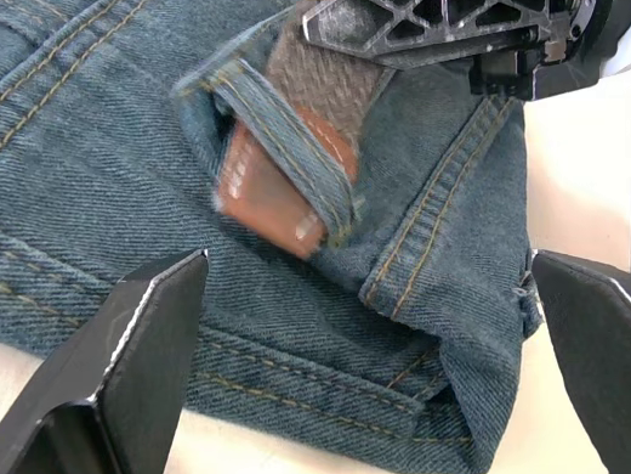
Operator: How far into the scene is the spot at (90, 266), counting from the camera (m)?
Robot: about 0.107 m
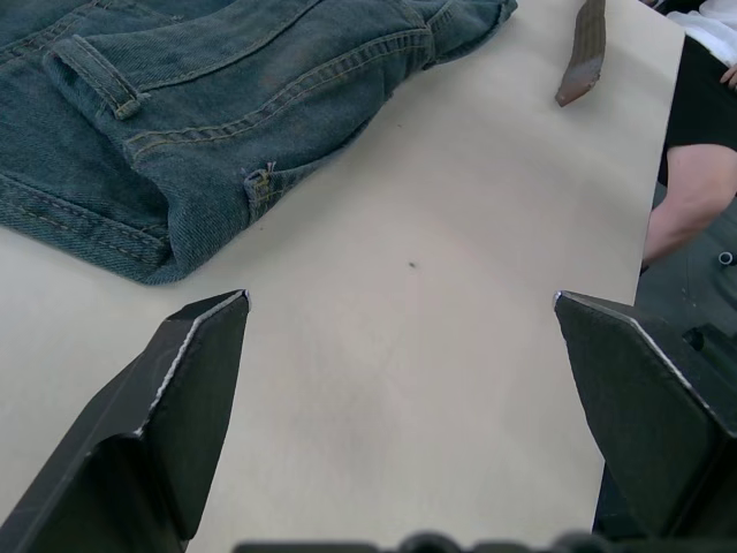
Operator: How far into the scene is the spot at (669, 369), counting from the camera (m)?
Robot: about 0.066 m
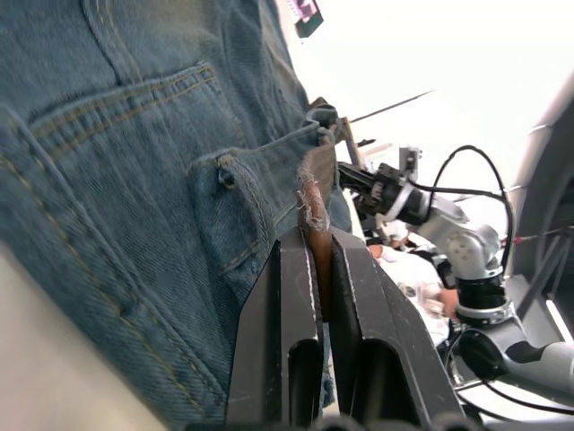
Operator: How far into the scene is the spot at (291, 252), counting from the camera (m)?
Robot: about 0.078 m
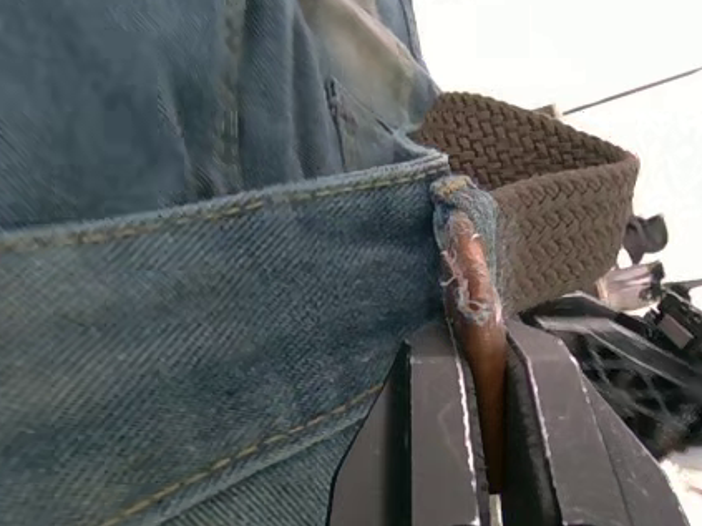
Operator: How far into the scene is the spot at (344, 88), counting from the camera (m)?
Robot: about 0.245 m
